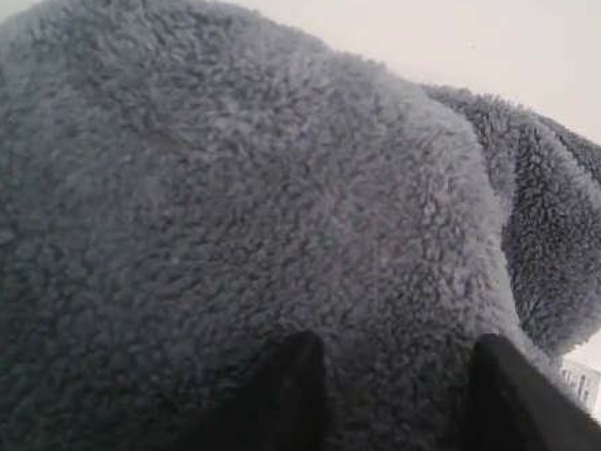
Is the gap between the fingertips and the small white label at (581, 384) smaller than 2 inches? Yes.
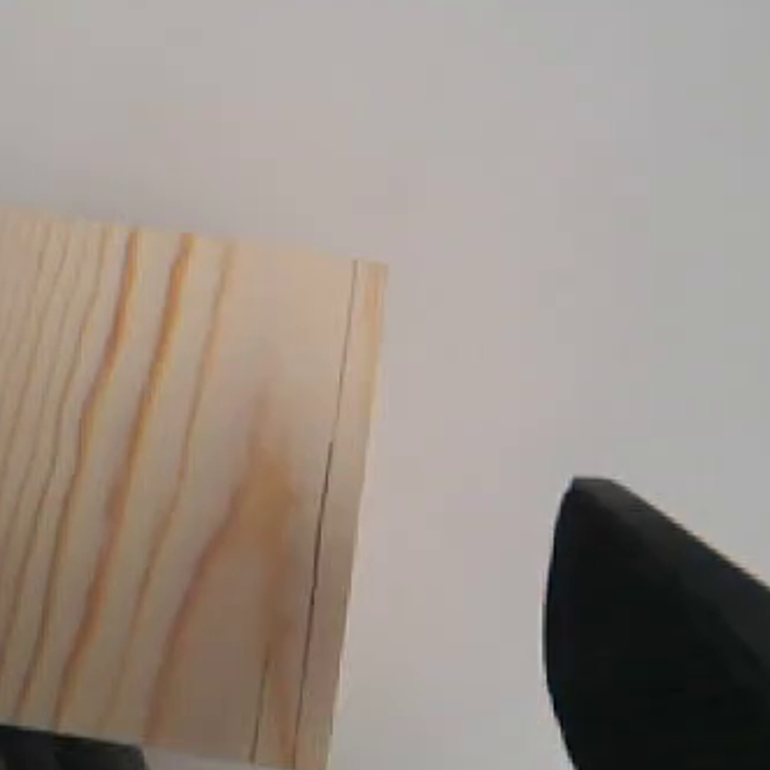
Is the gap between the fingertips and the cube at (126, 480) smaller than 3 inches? Yes.
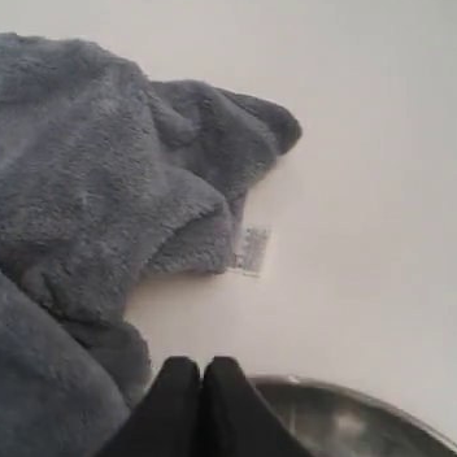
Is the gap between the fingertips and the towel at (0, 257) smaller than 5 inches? No.
